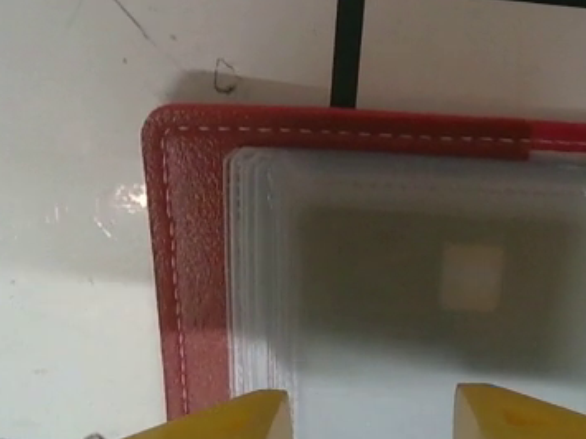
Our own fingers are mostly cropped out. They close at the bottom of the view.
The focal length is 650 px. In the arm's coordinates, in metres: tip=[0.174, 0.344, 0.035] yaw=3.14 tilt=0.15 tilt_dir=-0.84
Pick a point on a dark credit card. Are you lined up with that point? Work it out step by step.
Dark credit card: pixel (375, 294)
Going straight down, the gripper lands at: (380, 351)
Offset right in the image ≈ -0.001 m
Offset up in the image ≈ 0.011 m
Image right, in the arm's axes = (cos(yaw), sin(yaw)) = (cos(3.14), sin(3.14)) = (-1.000, 0.002)
Image up, in the arm's axes = (-sin(yaw), cos(yaw)) = (-0.002, -1.000)
Move = offset right × image right + offset up × image up = -0.001 × (-1.000, 0.002) + 0.011 × (-0.002, -1.000) = (0.001, -0.011) m
New position = tip + move = (0.174, 0.344) + (0.001, -0.011) = (0.175, 0.333) m
Distance to move = √(0.001² + (-0.011)²) = 0.011 m
Lined up (within 0.02 m)? 0.011 < 0.02, so yes
